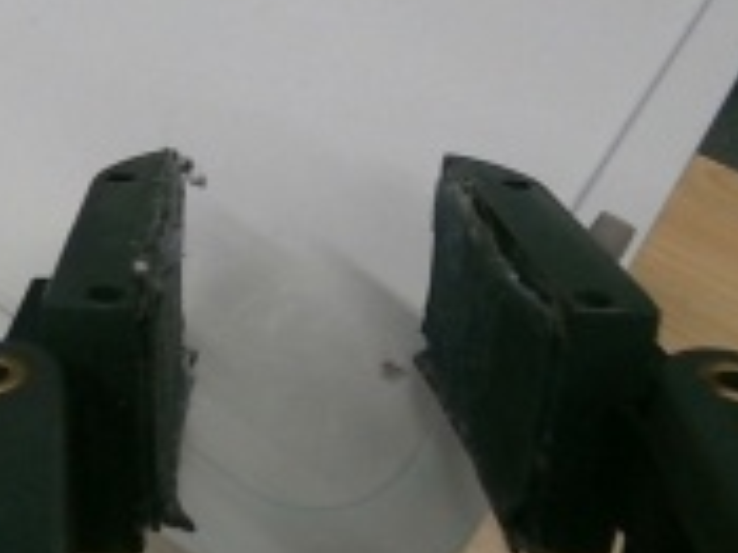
(1) Work out how far the spot at pixel (394, 470) is from the camera's viewpoint.
Solution: approximately 10.4 cm
(2) What is the depth value of the spot at pixel (567, 310)?
Solution: approximately 7.2 cm
(3) How far is it from the spot at pixel (432, 10) over to the spot at pixel (394, 470)?
Solution: approximately 8.4 cm
